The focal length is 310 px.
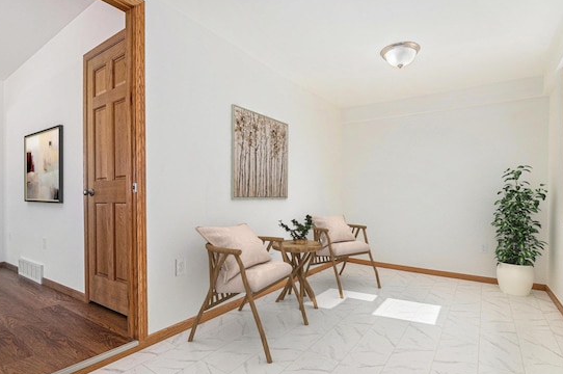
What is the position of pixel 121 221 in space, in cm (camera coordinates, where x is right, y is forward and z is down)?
(-129, 262, 29)

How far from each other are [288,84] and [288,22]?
4.06ft

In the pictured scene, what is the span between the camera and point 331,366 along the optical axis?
1869mm

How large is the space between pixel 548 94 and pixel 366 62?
211 cm

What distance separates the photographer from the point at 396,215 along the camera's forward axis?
442 centimetres

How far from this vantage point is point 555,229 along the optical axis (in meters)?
3.04

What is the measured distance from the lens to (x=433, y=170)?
4135mm

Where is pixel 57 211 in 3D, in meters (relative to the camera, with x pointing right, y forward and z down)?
(-2.28, 3.36, 0.26)

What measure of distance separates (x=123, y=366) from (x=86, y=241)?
1451 mm

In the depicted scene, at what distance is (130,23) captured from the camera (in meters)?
2.25

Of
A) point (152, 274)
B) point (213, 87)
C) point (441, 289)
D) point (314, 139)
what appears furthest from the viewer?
point (314, 139)

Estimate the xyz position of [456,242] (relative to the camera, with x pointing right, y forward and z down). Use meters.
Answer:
(2.28, 3.92, 0.72)

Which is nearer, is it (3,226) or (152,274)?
(152,274)

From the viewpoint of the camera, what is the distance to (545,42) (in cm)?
268

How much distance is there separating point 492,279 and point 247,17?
154 inches

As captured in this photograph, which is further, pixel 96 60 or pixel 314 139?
pixel 314 139

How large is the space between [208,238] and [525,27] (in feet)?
9.87

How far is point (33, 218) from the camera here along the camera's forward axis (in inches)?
147

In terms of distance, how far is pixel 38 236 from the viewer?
3653mm

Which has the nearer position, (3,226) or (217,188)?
(217,188)

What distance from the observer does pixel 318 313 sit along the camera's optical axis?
2.74 metres

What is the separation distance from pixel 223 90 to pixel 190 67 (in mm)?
387

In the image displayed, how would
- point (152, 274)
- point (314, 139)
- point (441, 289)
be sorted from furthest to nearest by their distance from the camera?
point (314, 139) → point (441, 289) → point (152, 274)
